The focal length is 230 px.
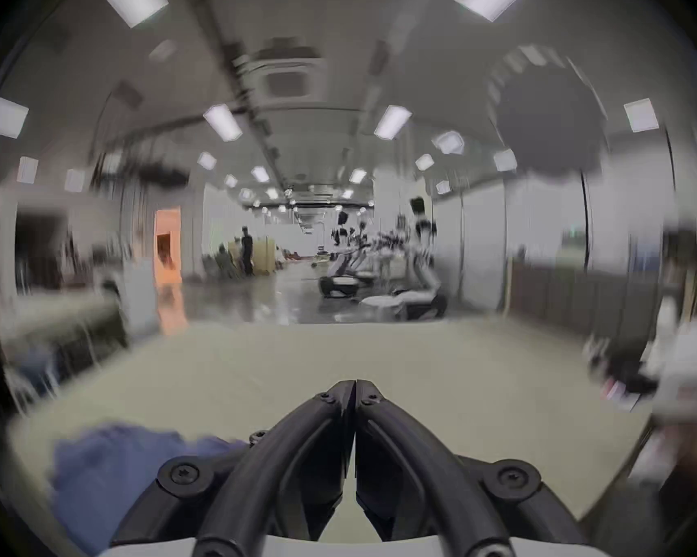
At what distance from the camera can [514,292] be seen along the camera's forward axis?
1.240 meters

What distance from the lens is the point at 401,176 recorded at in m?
6.178

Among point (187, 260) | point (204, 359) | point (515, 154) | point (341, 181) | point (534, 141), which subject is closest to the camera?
point (204, 359)

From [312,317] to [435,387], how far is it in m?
2.561

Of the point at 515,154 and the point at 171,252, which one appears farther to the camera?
the point at 171,252

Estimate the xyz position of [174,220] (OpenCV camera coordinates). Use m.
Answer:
(-5.562, -1.871, 5.880)

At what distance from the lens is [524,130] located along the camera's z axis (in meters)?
1.007

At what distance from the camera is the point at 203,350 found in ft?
2.487

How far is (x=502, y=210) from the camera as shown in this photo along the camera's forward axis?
8.216 ft

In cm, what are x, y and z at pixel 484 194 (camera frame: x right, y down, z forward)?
(196.9, -122.9, 283.3)

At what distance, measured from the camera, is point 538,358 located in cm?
67.0

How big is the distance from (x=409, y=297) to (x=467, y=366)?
208.4cm

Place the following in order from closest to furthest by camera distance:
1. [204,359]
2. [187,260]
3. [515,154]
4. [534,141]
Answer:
[204,359], [534,141], [515,154], [187,260]

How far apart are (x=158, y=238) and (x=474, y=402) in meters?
8.585

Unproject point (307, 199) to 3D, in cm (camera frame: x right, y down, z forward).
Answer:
(-140.4, -269.5, 747.6)

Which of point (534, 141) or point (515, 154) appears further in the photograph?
point (515, 154)

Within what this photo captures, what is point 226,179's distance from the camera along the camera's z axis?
6.759m

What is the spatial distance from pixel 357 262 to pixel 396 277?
1079mm

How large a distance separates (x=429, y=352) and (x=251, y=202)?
765.8 cm

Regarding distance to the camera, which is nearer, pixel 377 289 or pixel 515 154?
pixel 515 154

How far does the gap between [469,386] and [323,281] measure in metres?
3.671

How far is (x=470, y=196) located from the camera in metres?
3.168

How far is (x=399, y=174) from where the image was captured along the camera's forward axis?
616.7 centimetres
